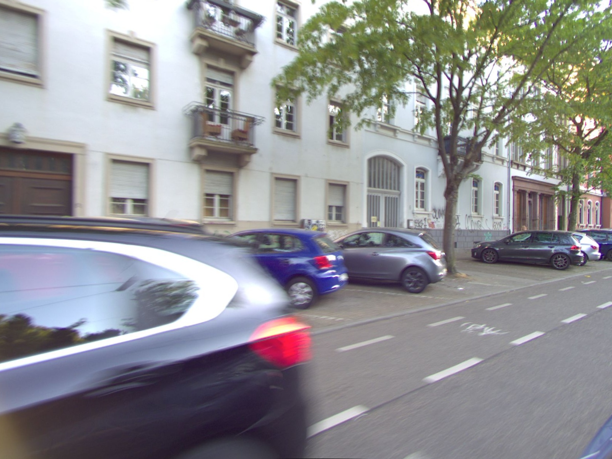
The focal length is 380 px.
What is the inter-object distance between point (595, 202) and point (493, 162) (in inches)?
772

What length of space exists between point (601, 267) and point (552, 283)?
6.33m

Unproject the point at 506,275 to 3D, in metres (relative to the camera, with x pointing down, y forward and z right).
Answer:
(1.44, 12.22, 6.59)

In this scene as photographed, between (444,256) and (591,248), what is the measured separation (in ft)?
34.2

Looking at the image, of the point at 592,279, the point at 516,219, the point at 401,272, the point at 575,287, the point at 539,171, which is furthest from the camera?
the point at 539,171

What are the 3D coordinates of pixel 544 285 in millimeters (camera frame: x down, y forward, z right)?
(1546, 10694, 6883)

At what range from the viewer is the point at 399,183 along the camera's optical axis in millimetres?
17727

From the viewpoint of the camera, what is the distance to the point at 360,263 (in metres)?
9.40

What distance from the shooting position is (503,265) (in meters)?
15.2

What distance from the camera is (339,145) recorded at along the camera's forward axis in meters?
15.0

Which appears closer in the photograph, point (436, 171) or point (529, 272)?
point (529, 272)

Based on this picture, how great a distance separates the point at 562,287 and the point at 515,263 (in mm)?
5994

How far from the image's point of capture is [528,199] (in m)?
25.5

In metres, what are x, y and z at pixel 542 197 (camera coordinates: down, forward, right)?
(-2.34, 27.78, 17.76)

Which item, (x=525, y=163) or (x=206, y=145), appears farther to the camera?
(x=525, y=163)

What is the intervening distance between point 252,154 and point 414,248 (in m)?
6.00

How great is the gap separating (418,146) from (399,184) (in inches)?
83.1

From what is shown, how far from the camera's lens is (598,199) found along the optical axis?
34.9 meters

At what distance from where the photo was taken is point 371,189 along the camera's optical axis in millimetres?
16382

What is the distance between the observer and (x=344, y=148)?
49.6 ft

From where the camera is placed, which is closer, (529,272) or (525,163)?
(529,272)

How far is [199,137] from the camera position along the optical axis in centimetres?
1161

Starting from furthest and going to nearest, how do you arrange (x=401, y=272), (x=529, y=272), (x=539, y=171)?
(x=539, y=171) > (x=529, y=272) > (x=401, y=272)
